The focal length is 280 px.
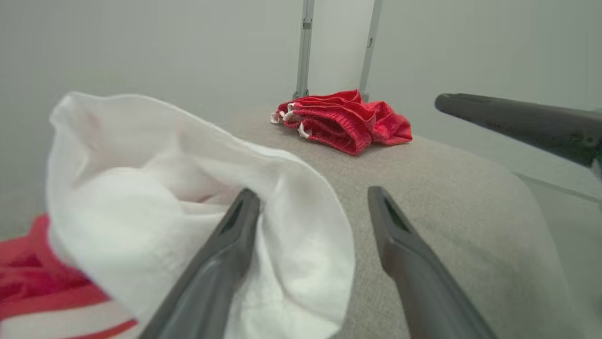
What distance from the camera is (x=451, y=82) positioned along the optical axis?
100.0 centimetres

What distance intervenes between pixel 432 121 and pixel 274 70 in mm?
646

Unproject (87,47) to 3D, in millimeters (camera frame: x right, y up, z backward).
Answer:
(-397, 226, -532)

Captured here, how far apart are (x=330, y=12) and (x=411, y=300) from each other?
4.339 feet

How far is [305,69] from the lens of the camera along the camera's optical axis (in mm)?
1168

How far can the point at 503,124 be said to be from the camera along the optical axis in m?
0.135

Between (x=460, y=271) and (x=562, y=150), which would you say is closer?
(x=562, y=150)

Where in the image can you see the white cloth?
[155, 185]

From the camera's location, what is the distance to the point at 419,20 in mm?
990

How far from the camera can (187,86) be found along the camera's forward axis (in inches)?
29.27

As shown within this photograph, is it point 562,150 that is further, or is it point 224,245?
point 562,150

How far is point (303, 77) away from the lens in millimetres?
1174

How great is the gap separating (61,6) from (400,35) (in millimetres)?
992

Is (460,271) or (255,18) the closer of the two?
(460,271)

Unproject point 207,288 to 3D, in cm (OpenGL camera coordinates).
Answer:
(-2.2, -2.8, -6.6)

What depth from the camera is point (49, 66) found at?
0.494 m

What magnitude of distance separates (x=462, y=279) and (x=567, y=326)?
0.243 ft

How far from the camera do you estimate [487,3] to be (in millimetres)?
865
